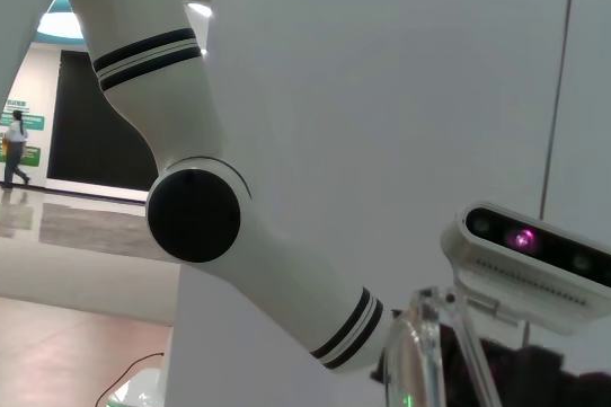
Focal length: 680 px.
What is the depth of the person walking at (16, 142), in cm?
485.7
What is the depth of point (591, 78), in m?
0.68
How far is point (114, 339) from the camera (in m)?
2.75
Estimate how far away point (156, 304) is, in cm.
321.6
